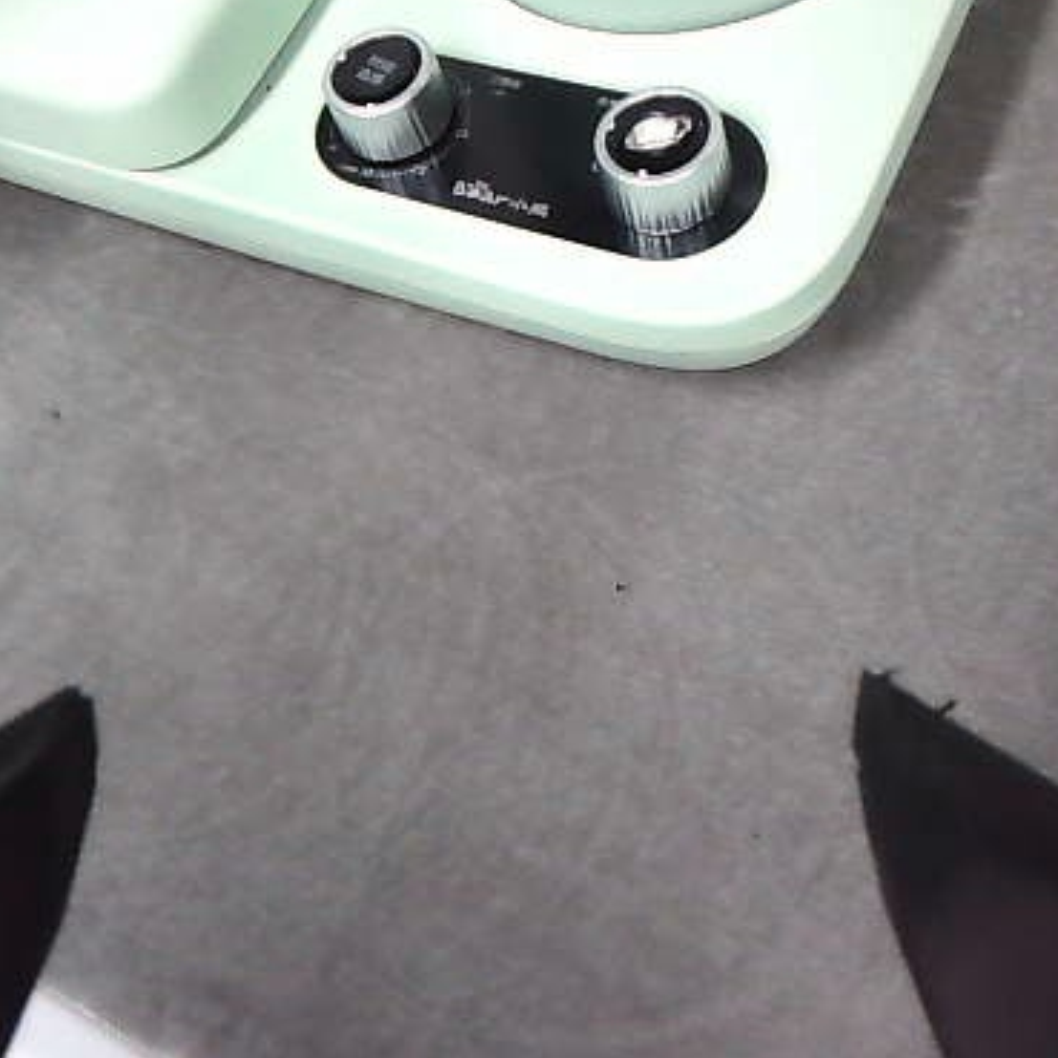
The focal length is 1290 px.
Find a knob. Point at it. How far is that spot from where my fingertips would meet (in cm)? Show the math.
Where the fingertips would meet: at (483, 728), depth ≈ 12.3 cm
Knob: at (388, 98), depth ≈ 35.5 cm
Forward = object depth - fingertip depth = 35.5 - 12.3 = 23.2 cm
Right of the fingertips ≈ -2.4 cm
Down from the fingertips ≈ -11.7 cm
Straight-line distance = sqrt(forward^2 + right^2 + down^2) = sqrt(23.2^2 + (-2.4)^2 + (-11.7)^2) = 26.1 cm
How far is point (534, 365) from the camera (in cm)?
39.0
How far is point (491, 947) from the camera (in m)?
0.312
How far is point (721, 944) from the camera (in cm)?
29.9
